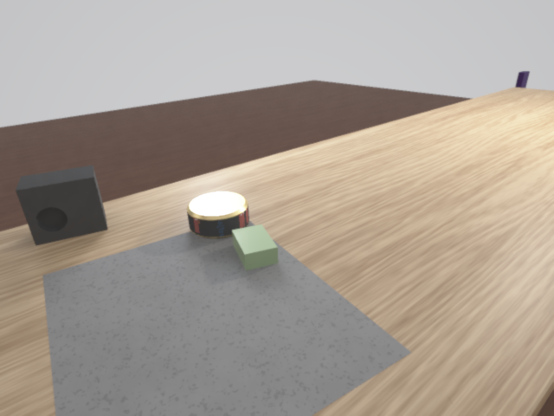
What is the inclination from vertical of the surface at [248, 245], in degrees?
90°
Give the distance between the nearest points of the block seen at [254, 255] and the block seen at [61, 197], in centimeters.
19.1 cm
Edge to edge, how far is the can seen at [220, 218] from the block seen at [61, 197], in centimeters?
11.7 cm
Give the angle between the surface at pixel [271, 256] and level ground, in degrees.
90°
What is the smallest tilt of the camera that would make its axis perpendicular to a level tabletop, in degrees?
64°
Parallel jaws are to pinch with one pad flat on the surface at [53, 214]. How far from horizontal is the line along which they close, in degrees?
0°
